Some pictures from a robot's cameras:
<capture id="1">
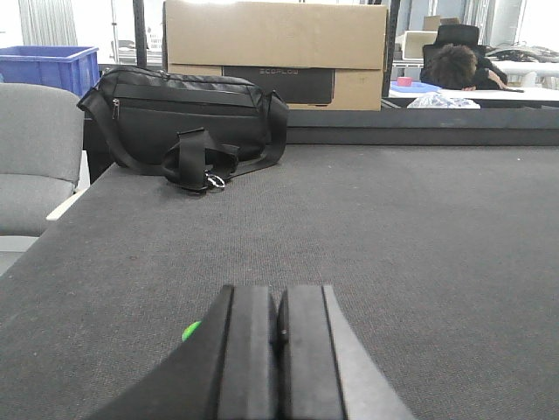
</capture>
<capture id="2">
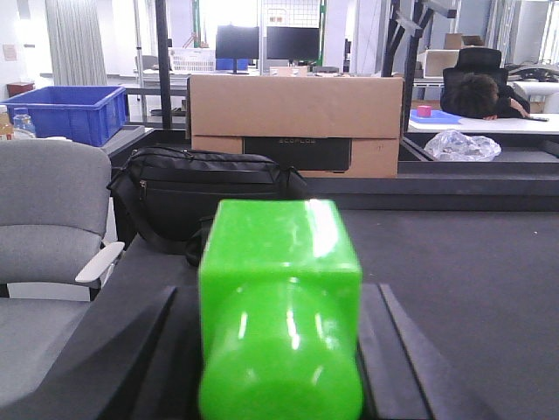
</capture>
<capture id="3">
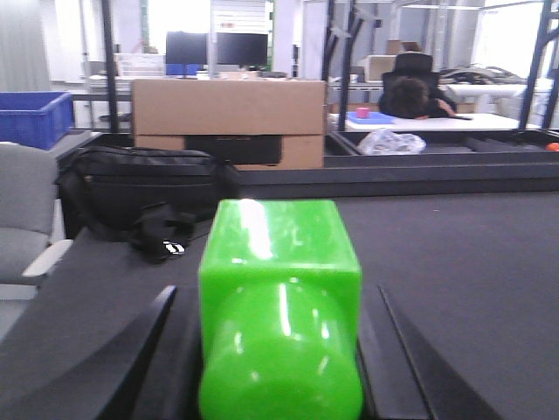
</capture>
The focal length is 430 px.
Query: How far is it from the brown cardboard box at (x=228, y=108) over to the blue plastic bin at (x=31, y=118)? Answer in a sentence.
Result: The segment joining the brown cardboard box at (x=228, y=108) and the blue plastic bin at (x=31, y=118) has a length of 810 mm.
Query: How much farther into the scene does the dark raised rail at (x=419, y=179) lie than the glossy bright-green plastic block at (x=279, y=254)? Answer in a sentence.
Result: The range offset of the dark raised rail at (x=419, y=179) beyond the glossy bright-green plastic block at (x=279, y=254) is 1006 mm.
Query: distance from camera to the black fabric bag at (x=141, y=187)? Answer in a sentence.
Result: The distance between the lens and the black fabric bag at (x=141, y=187) is 860 mm.
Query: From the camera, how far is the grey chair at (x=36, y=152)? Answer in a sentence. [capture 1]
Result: The camera sees the grey chair at (x=36, y=152) at a depth of 1091 mm.
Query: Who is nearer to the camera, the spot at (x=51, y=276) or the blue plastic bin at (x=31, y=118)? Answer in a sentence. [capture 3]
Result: The spot at (x=51, y=276) and the blue plastic bin at (x=31, y=118) differ in depth, and the closer of them is the spot at (x=51, y=276).
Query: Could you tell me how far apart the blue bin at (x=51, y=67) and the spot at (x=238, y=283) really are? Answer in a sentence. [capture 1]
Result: The spot at (x=238, y=283) lies at a distance from the blue bin at (x=51, y=67) of about 1199 mm.
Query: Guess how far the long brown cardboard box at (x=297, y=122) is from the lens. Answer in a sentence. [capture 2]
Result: The camera sees the long brown cardboard box at (x=297, y=122) at a depth of 923 mm.
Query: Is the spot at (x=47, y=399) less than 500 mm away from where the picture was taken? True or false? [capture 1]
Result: True.
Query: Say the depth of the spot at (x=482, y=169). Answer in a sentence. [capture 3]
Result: In camera coordinates, the spot at (x=482, y=169) has a depth of 1117 mm.
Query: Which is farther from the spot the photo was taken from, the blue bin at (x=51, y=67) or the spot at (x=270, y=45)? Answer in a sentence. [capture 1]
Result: Of the blue bin at (x=51, y=67) and the spot at (x=270, y=45), the more remote from the camera is the blue bin at (x=51, y=67).
